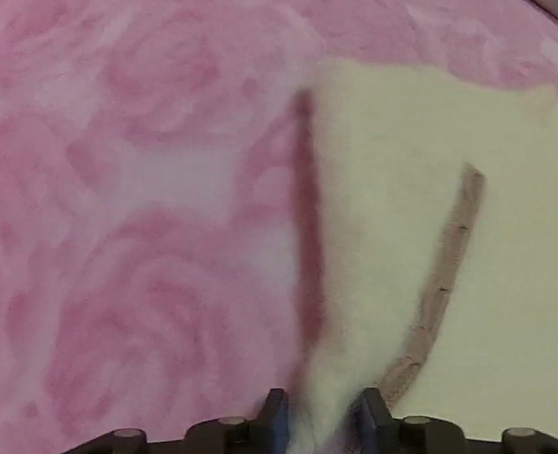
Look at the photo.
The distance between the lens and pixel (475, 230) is 0.21 m.
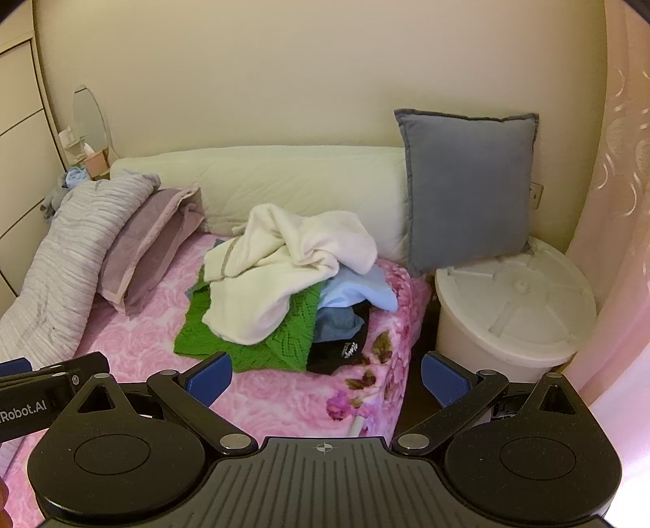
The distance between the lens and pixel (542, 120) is 0.61 m.
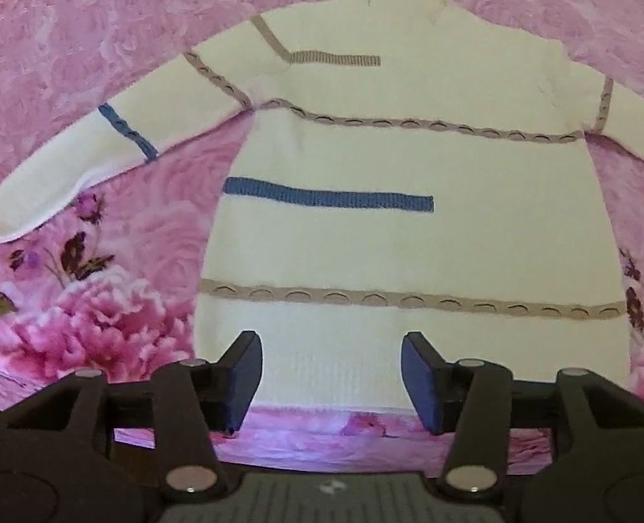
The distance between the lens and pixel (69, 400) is 0.09 m.
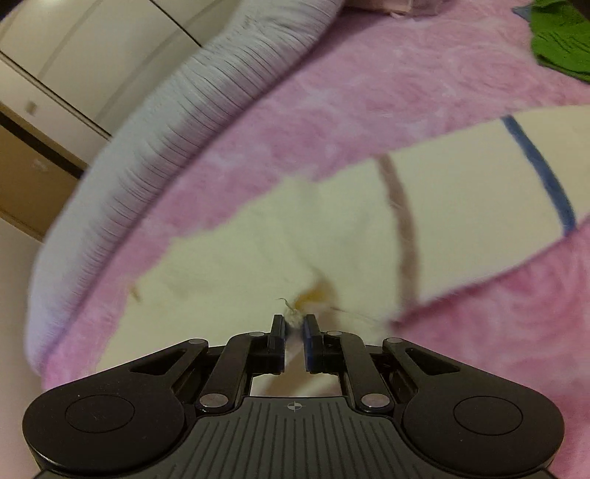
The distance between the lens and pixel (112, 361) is 0.38 m.
